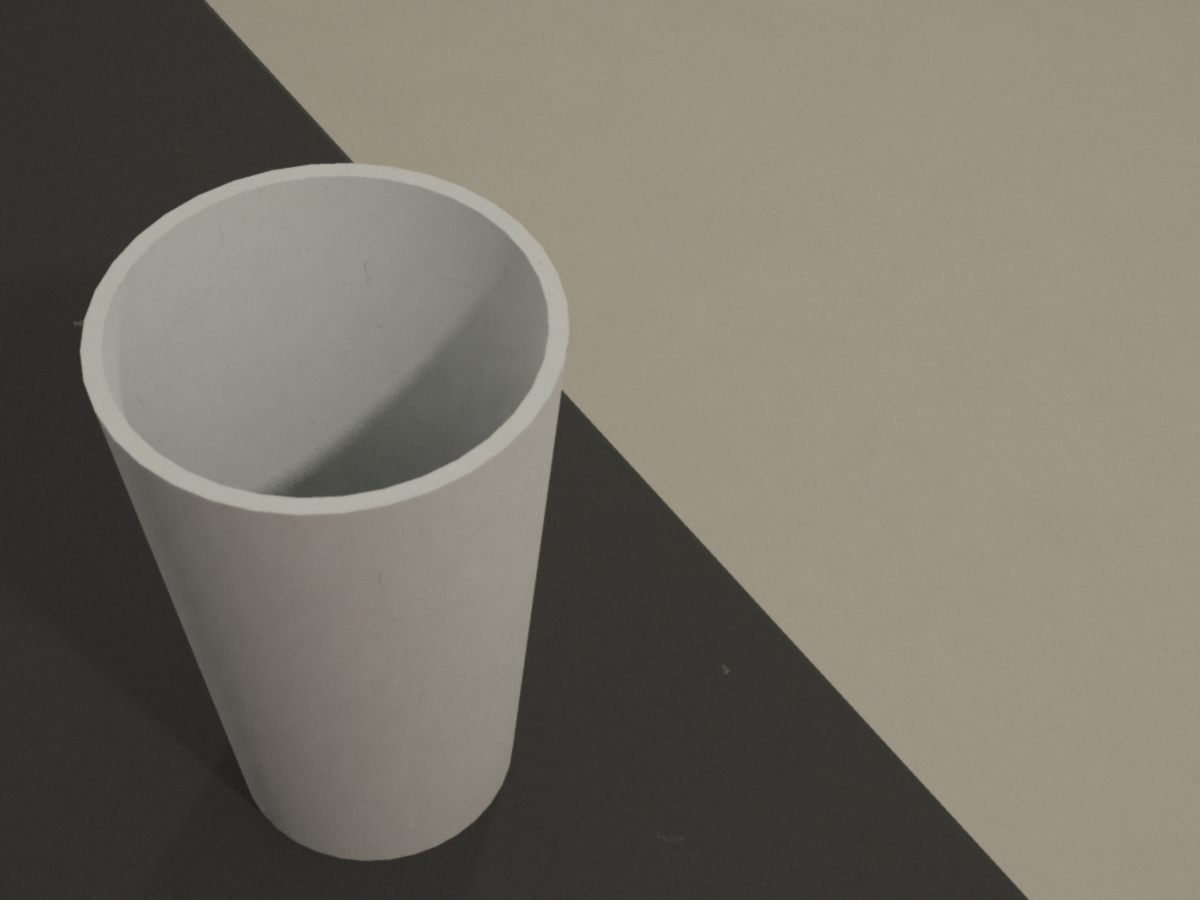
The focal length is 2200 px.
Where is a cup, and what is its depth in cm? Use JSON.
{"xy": [339, 396], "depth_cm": 38.4}
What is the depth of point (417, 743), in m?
0.367
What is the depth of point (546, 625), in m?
0.433
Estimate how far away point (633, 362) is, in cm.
138.1
